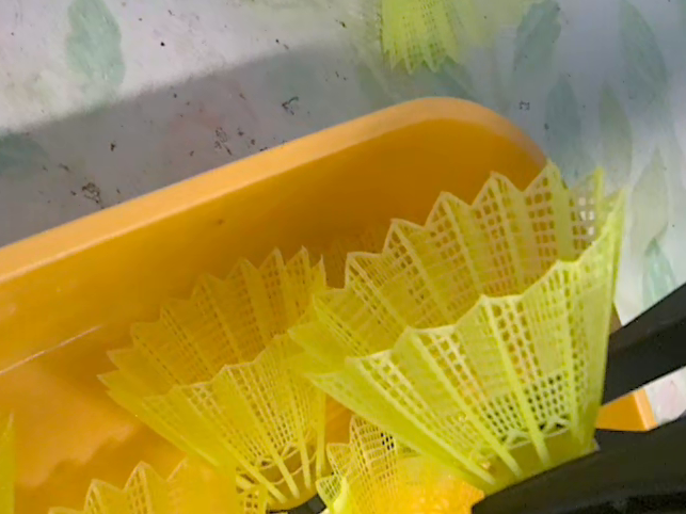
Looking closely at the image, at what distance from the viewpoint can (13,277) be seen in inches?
5.17

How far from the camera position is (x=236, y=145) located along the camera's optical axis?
0.237 metres

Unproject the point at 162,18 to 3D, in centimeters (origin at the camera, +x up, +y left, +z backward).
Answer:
(7.0, 5.9, -23.0)

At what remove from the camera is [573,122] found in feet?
1.088

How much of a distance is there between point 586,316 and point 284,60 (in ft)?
0.493

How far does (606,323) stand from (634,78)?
9.85 inches

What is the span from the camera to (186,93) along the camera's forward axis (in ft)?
0.753

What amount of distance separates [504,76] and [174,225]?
0.196 metres

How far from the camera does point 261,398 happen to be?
185mm

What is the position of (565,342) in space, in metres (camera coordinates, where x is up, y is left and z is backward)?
(-0.016, -0.042, -0.139)

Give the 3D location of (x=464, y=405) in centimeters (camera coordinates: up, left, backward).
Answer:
(-2.8, -2.3, -14.2)

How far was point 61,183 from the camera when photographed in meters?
0.204

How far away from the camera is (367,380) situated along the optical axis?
0.143 m

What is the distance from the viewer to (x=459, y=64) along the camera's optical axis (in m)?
0.297

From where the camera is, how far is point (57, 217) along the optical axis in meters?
0.201

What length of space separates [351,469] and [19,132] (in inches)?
5.08
